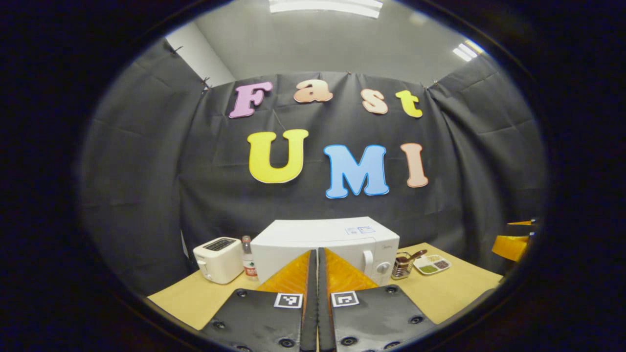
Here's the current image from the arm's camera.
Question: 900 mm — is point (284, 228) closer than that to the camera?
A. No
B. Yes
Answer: B

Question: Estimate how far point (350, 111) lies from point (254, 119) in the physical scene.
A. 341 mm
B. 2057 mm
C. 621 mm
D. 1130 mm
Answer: C

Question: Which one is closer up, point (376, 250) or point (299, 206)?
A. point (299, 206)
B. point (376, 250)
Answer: B

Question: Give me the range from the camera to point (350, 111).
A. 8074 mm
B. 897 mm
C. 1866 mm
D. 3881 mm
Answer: B

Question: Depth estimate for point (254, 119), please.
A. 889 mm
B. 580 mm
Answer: A

